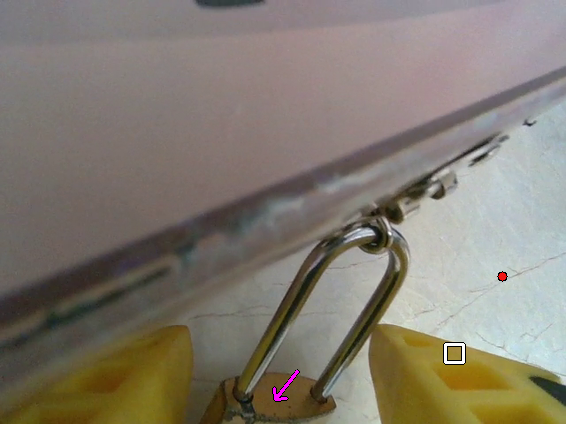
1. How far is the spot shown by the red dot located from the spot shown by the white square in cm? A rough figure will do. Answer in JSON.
{"result_cm": 11}
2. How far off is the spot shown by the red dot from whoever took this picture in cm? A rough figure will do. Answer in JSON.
{"result_cm": 16}
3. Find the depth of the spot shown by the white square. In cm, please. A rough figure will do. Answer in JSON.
{"result_cm": 7}
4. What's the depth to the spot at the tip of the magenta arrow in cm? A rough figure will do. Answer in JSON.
{"result_cm": 9}
